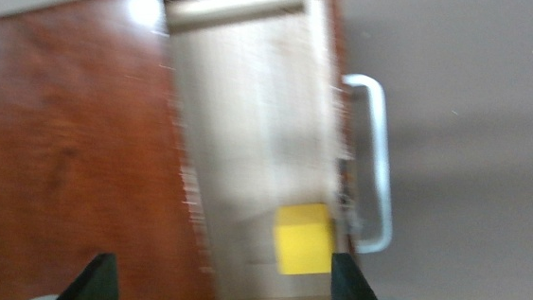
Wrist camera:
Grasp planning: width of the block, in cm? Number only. 4.7
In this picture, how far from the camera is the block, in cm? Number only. 29.8
